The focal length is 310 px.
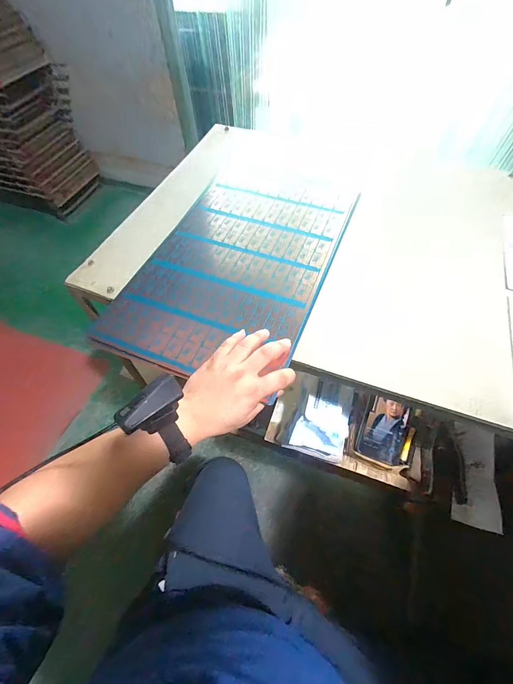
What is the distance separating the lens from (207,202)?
0.64 m

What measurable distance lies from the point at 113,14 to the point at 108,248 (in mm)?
1534

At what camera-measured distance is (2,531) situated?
228mm

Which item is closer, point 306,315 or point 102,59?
point 306,315

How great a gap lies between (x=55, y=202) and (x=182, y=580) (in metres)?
2.10

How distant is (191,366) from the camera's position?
0.44 metres

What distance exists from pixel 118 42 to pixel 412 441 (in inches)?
81.25

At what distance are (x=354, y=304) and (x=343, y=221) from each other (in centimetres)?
17.0

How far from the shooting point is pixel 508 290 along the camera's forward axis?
19.62 inches

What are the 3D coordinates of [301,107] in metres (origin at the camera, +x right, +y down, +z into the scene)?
(0.202, -1.057, 1.382)

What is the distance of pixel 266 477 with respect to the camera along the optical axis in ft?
3.61

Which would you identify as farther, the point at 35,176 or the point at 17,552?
the point at 35,176

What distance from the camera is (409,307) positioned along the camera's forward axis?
54.7 cm

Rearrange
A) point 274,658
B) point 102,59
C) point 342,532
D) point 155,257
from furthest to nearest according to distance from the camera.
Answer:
point 102,59, point 342,532, point 155,257, point 274,658

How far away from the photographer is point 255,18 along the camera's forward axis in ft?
3.80

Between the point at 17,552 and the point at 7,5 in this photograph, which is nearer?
the point at 17,552

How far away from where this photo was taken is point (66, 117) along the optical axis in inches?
66.41

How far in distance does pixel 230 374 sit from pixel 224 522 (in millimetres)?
348

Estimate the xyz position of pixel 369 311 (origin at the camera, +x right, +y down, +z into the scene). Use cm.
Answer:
(20.2, -5.4, 55.0)

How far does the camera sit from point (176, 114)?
1.56 meters

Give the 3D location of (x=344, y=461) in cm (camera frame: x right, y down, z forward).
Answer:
(17.1, 23.1, 59.3)

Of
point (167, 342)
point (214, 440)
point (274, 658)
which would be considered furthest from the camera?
point (214, 440)

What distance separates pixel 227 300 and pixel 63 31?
1.92 meters
